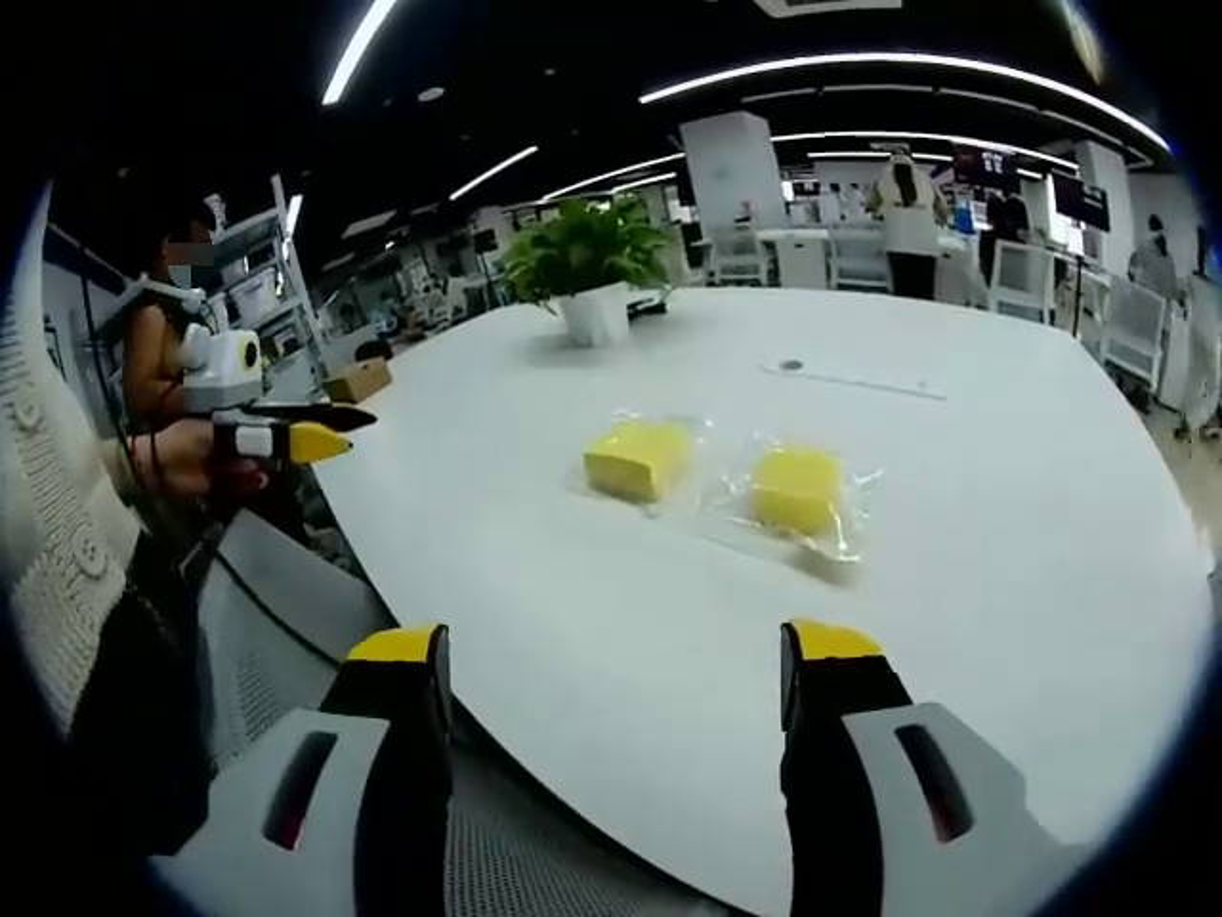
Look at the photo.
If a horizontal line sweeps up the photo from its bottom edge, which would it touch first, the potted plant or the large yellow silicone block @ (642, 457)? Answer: The large yellow silicone block.
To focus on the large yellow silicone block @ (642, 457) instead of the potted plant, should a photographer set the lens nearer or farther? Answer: Nearer.
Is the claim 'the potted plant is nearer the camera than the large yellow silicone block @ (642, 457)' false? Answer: Yes.
